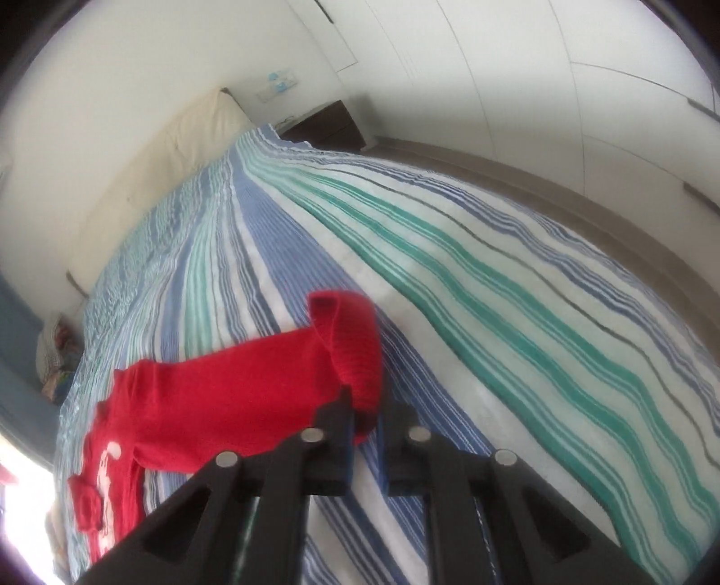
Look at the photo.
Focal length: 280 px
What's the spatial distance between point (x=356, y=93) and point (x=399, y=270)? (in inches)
Estimated: 72.9 inches.

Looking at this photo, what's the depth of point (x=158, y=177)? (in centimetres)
Around 112.3 centimetres.

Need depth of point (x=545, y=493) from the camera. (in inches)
About 1.9 inches from the camera.

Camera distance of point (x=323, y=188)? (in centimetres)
30.8 centimetres or so.

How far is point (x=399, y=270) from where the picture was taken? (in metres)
Point (x=399, y=270) sits about 0.180 metres away.

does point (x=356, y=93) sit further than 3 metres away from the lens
No.

